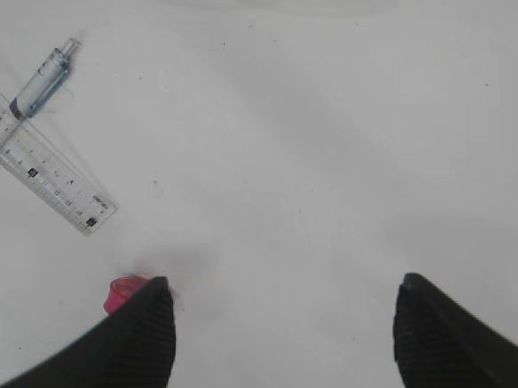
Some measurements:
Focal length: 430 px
Input: Suppose the gripper picks items starting from the bottom of the frame and working up. Which of the pink sharpener at x=123, y=288 or the ruler at x=40, y=168 does it pick first?
Output: the pink sharpener
Input: If you traced a finger across the picture starting from its right side, would it hit the pink sharpener at x=123, y=288 after the ruler at x=40, y=168?
Output: no
Input: To slide the pink sharpener at x=123, y=288 toward the centre of the photo, which side of it should you push on, right or left?
Output: left
Input: If the camera pans left, does the ruler at x=40, y=168 leave the frame later or earlier than whatever is at the centre right now?
Output: later
